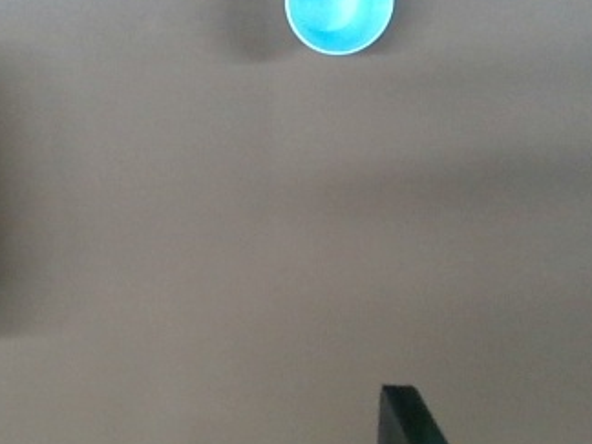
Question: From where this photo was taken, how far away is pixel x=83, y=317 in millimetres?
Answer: 648 mm or so.

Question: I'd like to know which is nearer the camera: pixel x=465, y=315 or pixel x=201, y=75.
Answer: Pixel x=201, y=75 is in front.

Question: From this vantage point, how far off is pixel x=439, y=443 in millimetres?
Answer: Roughly 132 mm.

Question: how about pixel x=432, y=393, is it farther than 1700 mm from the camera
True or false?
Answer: False.

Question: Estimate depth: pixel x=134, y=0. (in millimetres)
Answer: Maybe 564 mm.

